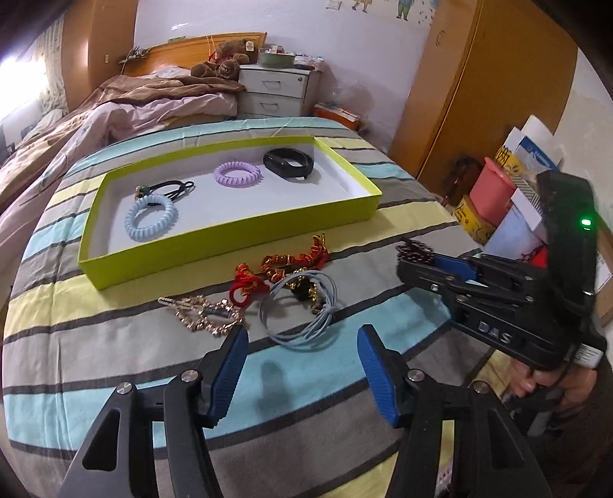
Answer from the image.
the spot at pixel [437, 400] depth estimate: 6cm
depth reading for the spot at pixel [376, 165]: 34cm
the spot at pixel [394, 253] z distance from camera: 22cm
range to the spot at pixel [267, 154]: 27cm
